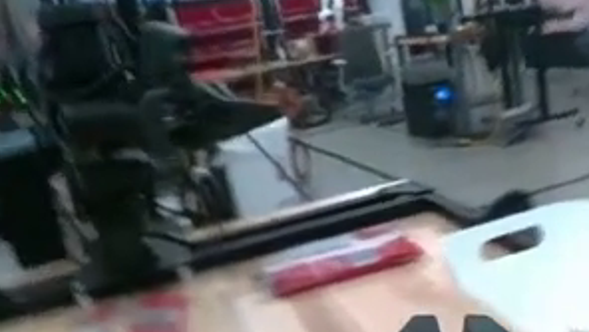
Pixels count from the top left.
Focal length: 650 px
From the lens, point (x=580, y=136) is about 422.7 cm away.
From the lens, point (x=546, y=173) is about 352.5 cm away.
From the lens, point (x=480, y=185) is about 355.4 cm away.
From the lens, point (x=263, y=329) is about 56.5 cm away.
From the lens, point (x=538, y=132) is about 451.9 cm away.
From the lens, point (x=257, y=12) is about 531.5 cm away.
